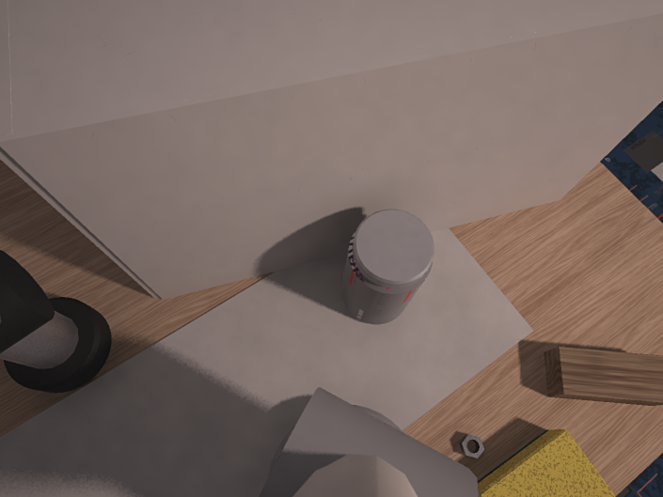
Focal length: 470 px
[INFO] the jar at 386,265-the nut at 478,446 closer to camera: jar
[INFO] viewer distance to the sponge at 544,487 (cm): 41.3
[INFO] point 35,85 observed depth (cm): 25.2
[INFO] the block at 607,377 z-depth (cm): 45.6
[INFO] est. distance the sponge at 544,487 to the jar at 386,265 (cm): 24.7
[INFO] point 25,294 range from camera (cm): 34.7
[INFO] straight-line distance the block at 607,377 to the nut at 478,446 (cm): 14.5
